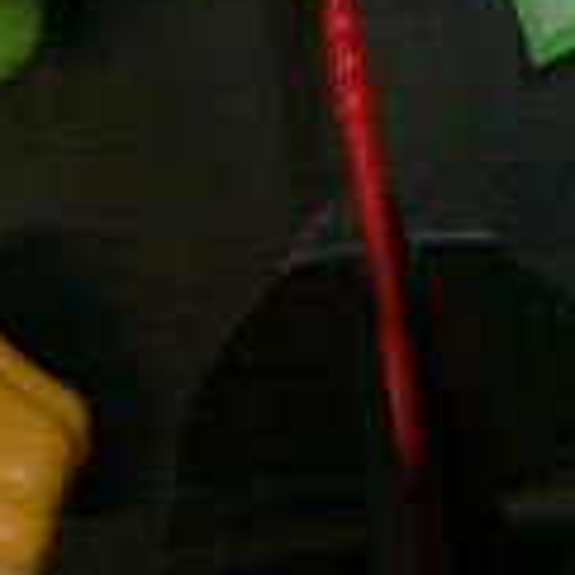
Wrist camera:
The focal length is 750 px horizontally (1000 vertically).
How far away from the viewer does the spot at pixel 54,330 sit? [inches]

Approximately 7.9in.

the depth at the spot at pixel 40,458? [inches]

Close to 6.6in.

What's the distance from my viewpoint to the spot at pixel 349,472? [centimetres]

It's 7.4cm away.

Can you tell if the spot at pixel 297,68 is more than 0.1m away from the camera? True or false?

True.

